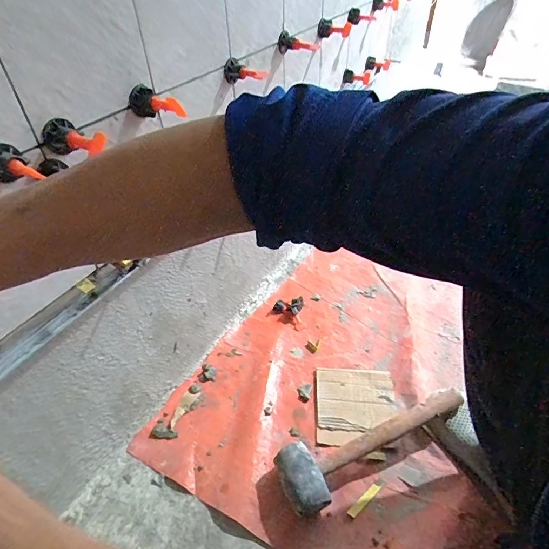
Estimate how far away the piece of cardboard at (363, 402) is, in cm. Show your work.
Opposite edges: (315, 408), (400, 408)
Physical size ≈ 16.3 cm
Size in the image = 400 - 315 = 85 px
Focal length ≈ 380 px
Depth = focal length × physical size / size in the image = 380 × 16.3 / 85 = 72.9 cm
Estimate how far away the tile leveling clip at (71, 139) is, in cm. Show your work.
Opposite edges: (42, 129), (101, 151)
Physical size ≈ 5.8 cm
Size in the image = √((101 - 42)² + (151 - 129)²) = 63 px
Depth = focal length × physical size / size in the image = 380 × 5.8 / 63 = 35.0 cm
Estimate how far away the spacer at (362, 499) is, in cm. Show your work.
Opposite edges: (379, 484), (349, 517)
Physical size ≈ 7.2 cm
Size in the image = √((379 - 349)² + (517 - 484)²) = 45 px
Depth = focal length × physical size / size in the image = 380 × 7.2 / 45 = 60.8 cm
